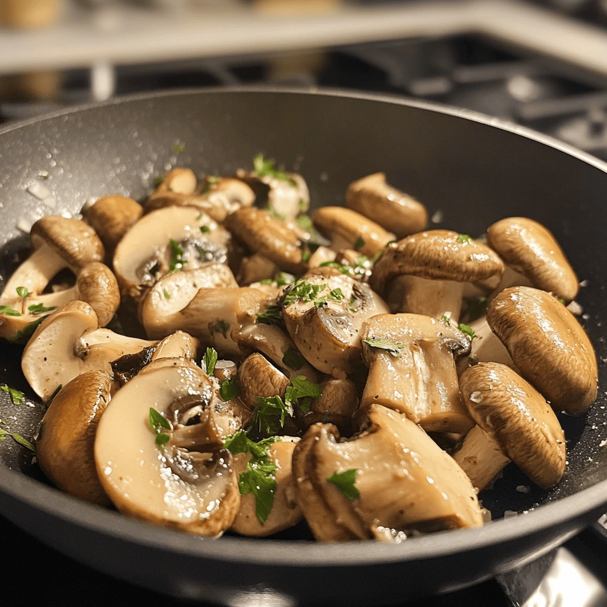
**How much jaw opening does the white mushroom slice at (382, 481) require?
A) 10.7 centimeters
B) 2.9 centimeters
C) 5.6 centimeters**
B

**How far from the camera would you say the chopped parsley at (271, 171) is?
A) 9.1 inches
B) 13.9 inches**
B

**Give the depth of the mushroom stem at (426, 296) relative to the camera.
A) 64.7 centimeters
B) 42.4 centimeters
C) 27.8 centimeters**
C

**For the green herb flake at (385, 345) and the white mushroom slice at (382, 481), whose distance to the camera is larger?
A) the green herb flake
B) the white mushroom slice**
A

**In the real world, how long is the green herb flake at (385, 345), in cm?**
1.0 centimeters.

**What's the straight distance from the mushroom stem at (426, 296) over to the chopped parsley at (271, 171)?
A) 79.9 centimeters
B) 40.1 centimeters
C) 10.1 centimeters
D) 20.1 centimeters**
C

